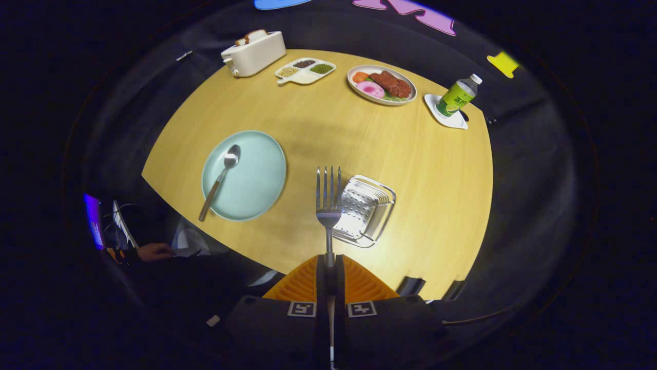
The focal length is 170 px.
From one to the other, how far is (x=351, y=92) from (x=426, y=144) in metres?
0.250

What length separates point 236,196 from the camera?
12.56 inches

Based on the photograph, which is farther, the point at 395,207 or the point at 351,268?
the point at 395,207

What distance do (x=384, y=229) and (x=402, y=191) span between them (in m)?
0.096

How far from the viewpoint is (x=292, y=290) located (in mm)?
82

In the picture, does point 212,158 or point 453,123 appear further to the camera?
point 453,123

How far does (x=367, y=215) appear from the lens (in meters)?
0.314

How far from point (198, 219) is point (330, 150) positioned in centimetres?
37.0

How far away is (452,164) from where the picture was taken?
340 millimetres

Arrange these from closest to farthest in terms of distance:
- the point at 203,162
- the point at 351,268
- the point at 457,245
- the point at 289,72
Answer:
the point at 351,268 < the point at 457,245 < the point at 203,162 < the point at 289,72

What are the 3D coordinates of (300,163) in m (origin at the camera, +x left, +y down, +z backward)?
(0.066, -0.066, -0.337)

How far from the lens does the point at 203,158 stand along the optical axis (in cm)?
33.6

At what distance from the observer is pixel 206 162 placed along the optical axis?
0.979ft

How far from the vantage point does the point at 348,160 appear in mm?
338

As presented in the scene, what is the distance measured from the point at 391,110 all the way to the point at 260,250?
1.589 ft

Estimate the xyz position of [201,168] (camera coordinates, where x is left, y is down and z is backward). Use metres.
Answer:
(0.336, -0.069, -0.331)

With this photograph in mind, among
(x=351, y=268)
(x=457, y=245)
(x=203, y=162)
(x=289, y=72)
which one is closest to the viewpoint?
(x=351, y=268)

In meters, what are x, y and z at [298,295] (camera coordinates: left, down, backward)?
(0.019, 0.067, -0.076)

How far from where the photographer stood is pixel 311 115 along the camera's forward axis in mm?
361

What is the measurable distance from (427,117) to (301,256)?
1.628 ft

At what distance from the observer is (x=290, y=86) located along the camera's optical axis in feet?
1.262

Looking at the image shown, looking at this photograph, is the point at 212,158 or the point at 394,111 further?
the point at 394,111

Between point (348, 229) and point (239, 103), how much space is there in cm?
48.9
